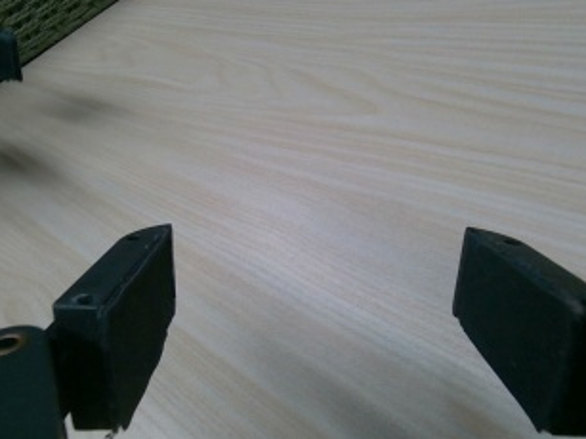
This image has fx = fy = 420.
What's the range from the camera to the spot at column 468, row 188?
A: 15.8 cm
B: 7.4 cm
A
Tell me the distance from the viewpoint to the spot at column 447, row 54.
A: 13.4 cm
B: 21.2 cm
B
How far from the camera would you say the spot at column 525, row 88 is?
A: 18.3 cm
B: 38.9 cm
C: 26.6 cm
D: 56.7 cm
A
The spot at column 81, row 258 — depth?
A: 6.3 cm
B: 18.7 cm
C: 3.6 cm
D: 10.9 cm
B
Measure how far the spot at column 525, row 88 and the spot at column 468, row 188 are from each other.
A: 10.1 cm
B: 6.2 cm
C: 16.6 cm
D: 27.3 cm
B
